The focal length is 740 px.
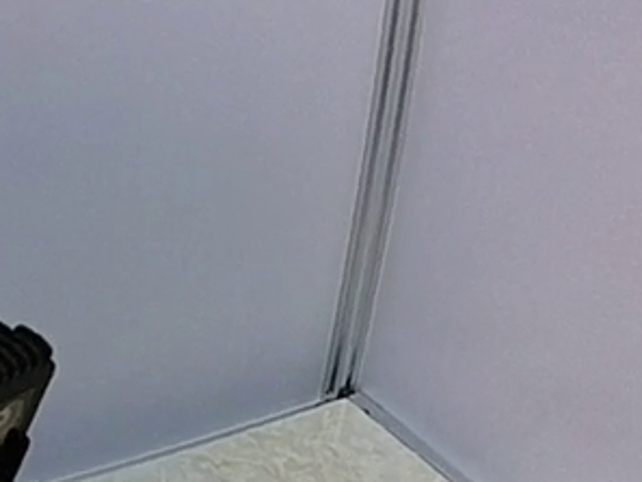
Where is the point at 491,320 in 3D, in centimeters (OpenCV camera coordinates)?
(17.7, 8.0, 74.5)

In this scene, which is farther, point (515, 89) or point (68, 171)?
point (515, 89)

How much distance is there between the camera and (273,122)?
73.0 centimetres

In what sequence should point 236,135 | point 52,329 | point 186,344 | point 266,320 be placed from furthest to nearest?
point 266,320, point 186,344, point 236,135, point 52,329

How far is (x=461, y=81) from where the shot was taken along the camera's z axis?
737mm

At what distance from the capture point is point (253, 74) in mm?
695

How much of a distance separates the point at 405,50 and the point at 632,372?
0.403 meters

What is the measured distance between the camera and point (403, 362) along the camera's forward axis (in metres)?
0.853

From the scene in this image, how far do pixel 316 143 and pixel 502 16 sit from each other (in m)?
0.237

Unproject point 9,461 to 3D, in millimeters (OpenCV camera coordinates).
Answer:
(-88, 62, 190)

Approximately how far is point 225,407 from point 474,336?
296 mm

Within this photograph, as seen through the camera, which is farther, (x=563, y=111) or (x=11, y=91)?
(x=563, y=111)

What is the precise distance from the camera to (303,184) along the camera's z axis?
0.788 metres

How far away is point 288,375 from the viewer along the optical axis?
88.4 centimetres

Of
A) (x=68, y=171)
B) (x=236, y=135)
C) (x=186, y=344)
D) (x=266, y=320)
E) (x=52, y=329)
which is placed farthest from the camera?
(x=266, y=320)

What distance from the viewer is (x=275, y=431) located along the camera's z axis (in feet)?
2.617

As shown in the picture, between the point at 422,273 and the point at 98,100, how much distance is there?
40.1cm

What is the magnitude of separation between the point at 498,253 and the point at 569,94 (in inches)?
7.02

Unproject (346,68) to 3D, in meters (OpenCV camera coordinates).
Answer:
(0.030, -0.182, 0.768)

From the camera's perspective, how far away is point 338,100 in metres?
0.778

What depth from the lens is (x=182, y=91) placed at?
651 mm

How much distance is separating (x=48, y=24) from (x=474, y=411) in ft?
1.876

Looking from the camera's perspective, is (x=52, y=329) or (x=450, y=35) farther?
(x=450, y=35)
